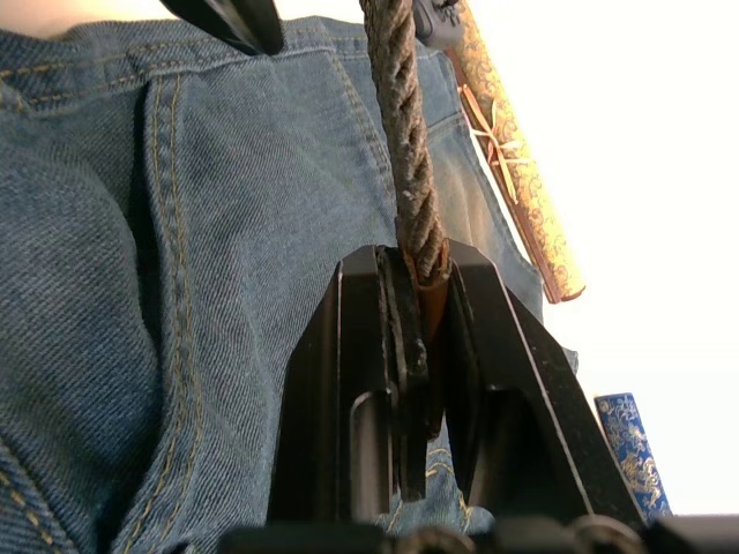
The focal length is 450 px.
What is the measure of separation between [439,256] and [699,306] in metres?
0.599

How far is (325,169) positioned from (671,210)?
0.499 meters

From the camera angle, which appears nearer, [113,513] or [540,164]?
[113,513]

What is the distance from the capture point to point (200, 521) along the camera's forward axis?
4.32 inches

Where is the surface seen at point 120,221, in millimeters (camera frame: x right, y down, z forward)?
(-65, -13, 117)

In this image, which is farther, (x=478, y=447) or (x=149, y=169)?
(x=149, y=169)

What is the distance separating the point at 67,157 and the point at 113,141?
1.8 cm

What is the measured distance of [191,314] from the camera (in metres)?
0.128

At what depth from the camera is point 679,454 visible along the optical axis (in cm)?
55.0

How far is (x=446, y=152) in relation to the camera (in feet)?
1.284

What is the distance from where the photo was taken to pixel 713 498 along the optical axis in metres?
0.537

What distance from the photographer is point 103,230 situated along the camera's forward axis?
109 mm

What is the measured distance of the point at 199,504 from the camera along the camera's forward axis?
0.110m

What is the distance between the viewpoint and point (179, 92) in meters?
0.153

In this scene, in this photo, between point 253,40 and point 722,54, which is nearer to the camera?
point 253,40

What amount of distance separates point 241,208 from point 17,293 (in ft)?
0.264

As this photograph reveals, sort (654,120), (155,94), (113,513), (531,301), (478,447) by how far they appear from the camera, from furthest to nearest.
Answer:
(654,120)
(531,301)
(155,94)
(113,513)
(478,447)

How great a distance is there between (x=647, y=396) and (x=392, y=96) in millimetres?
627

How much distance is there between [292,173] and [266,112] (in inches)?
1.10

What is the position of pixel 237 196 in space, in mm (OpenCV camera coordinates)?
(-47, -26, 162)

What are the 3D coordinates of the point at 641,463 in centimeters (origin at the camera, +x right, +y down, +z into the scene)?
(30.6, 21.8, 50.6)

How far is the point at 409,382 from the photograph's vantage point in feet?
0.209

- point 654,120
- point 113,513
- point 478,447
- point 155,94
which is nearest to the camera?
point 478,447
